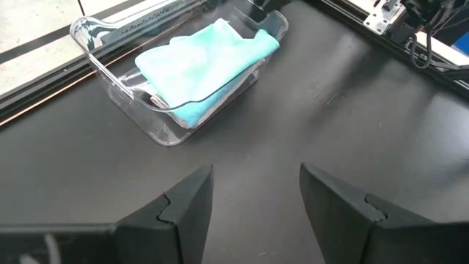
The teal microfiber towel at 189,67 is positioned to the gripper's left.
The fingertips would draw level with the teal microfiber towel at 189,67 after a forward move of 0.28 m.
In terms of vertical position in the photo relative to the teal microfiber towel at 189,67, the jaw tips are further down.
